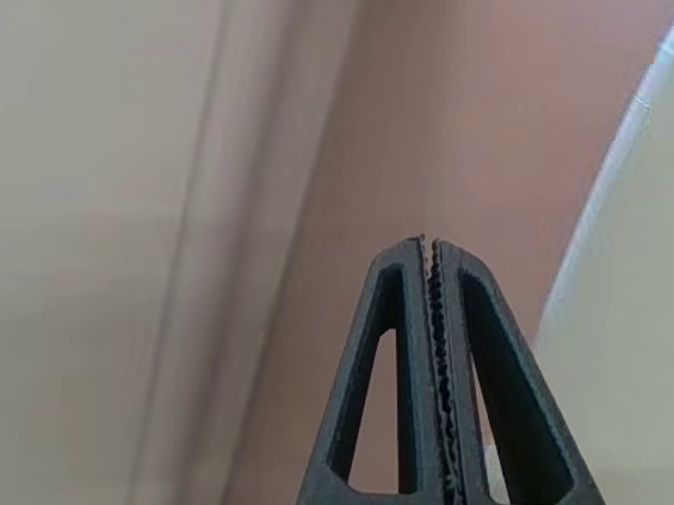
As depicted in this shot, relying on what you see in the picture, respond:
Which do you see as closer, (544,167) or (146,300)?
(544,167)

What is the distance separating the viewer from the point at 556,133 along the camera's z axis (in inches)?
15.32

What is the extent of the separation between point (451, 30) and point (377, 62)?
8.0 cm

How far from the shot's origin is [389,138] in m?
0.52

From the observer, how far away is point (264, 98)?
1.712 feet

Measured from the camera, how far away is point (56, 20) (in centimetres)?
43.4

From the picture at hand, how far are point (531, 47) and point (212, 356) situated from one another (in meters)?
0.35

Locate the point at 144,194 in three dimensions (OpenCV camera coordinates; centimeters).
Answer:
(-12.5, -3.7, 50.6)

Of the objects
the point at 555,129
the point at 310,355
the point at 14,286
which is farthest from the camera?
the point at 310,355

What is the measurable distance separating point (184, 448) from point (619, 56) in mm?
458

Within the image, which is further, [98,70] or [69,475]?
[69,475]

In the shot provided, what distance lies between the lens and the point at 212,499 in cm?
72.5

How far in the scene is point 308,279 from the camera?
0.62 metres

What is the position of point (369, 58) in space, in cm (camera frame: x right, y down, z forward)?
(2.3, -13.4, 54.4)

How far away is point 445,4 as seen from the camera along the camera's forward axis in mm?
470

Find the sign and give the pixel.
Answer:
(659, 399)

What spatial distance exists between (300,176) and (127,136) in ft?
0.55

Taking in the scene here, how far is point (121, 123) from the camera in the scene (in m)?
0.48
